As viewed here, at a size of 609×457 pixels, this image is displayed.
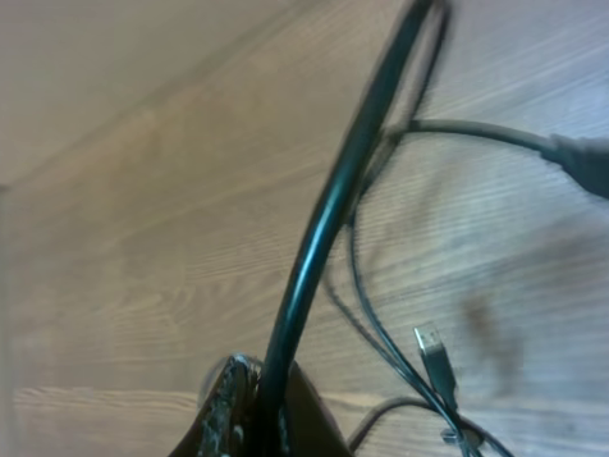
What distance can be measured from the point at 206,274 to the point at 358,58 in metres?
0.277

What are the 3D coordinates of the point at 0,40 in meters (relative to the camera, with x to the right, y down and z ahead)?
(-0.291, -0.180, 0.373)

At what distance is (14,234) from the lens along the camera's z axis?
2.360 ft

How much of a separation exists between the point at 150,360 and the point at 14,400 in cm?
40.5

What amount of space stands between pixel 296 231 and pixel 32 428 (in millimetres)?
629

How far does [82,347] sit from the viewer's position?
0.597m

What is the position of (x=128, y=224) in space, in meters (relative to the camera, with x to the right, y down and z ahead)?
(-0.238, -0.005, 0.545)

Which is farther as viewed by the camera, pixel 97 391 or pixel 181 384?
pixel 97 391

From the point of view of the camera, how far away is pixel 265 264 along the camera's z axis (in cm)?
42.6

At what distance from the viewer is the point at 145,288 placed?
52.3 cm

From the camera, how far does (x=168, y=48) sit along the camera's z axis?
43.8 cm

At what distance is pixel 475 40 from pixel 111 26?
0.328m

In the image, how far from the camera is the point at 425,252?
1.128 ft

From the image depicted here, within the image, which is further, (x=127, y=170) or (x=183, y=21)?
(x=127, y=170)

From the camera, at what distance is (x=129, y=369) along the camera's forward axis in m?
0.538

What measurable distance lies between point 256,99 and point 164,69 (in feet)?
0.429

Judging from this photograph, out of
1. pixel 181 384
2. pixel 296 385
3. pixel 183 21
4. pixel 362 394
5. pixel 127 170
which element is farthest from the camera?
pixel 127 170

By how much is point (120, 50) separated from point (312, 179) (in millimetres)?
250

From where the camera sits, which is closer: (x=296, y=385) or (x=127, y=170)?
(x=296, y=385)

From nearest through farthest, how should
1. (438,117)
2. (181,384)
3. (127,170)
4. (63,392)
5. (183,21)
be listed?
(438,117) < (183,21) < (181,384) < (127,170) < (63,392)

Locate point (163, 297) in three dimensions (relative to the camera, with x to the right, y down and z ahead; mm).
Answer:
(-176, 86, 505)

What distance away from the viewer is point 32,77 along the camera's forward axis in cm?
43.9

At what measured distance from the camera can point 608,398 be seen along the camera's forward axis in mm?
283
